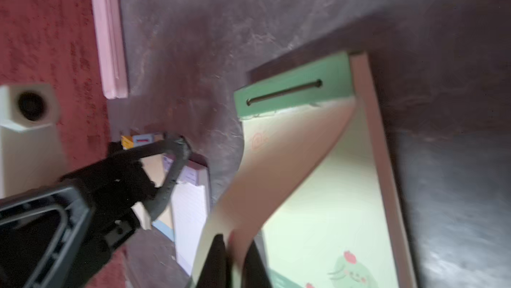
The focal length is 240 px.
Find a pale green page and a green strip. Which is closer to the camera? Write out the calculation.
Pale green page: pixel (326, 238), depth ≈ 14.1 cm
Green strip: pixel (328, 70), depth ≈ 11.7 cm
Depths: 11.7 < 14.1
Closer: green strip
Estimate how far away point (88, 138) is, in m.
0.661
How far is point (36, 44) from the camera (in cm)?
60.3
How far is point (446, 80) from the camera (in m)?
0.099
